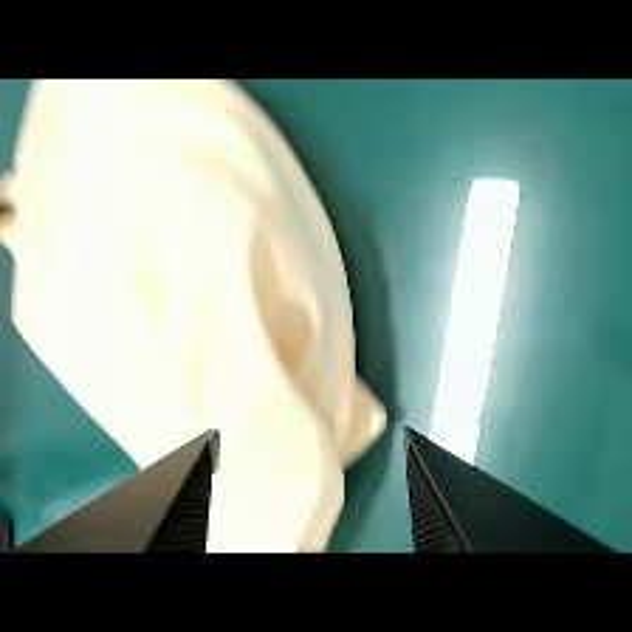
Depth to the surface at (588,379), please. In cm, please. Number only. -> 28.1
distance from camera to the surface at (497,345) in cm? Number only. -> 30.2
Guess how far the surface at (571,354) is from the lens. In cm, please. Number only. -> 28.4
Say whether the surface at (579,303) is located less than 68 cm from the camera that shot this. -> yes
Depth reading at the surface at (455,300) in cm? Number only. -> 31.1
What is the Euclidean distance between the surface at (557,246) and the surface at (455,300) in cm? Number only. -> 5.0
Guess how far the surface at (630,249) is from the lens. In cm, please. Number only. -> 26.9
